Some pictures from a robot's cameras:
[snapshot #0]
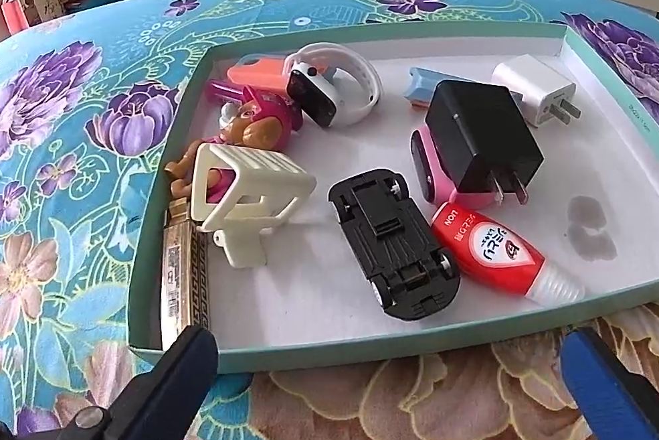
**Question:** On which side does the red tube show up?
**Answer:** Right.

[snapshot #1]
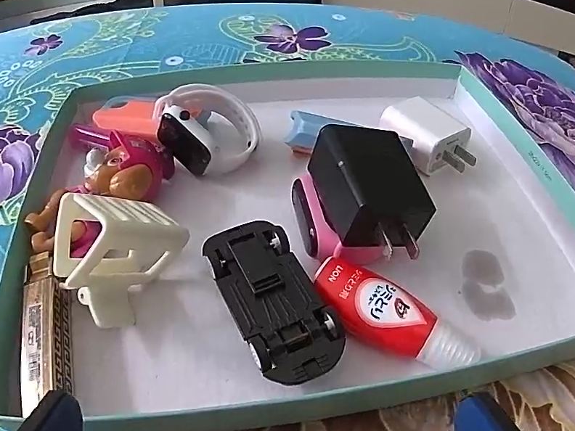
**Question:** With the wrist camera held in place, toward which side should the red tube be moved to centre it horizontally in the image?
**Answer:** Left.

